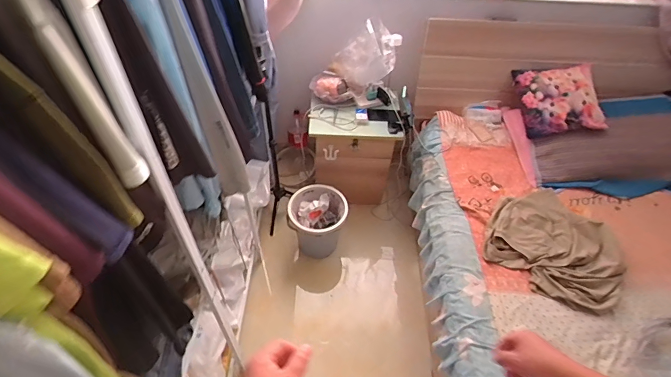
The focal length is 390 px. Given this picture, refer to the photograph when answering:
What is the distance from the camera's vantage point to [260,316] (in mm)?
1602

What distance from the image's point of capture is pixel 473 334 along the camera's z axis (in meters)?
1.137

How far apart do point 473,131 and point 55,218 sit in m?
1.509

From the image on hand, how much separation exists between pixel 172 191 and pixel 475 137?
4.084ft

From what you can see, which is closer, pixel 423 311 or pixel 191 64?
pixel 191 64

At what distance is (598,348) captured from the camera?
1.099m

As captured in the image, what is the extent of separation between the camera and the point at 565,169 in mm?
1538

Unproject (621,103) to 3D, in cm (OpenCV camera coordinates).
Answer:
(109.8, -32.8, 149.9)

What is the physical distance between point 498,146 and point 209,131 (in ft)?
3.694

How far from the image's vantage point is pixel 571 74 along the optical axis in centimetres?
144.9

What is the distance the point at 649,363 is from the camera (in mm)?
1038

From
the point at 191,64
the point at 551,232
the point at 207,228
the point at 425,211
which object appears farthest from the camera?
the point at 425,211

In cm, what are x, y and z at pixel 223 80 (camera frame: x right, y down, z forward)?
(-28.5, -27.6, 99.5)

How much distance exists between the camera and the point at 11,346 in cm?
40.2

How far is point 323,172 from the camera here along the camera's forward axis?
72.54 inches

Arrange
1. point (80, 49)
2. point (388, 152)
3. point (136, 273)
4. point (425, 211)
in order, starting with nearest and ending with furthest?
1. point (80, 49)
2. point (136, 273)
3. point (425, 211)
4. point (388, 152)

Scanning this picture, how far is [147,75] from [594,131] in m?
1.519

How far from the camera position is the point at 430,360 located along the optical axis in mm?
1479

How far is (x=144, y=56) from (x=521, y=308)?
118.4 cm

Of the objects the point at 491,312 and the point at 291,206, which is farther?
the point at 291,206

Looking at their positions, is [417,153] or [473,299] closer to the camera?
[473,299]

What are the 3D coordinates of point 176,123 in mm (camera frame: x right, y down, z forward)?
(-304, -124, 745)

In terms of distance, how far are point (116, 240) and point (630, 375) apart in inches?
49.40
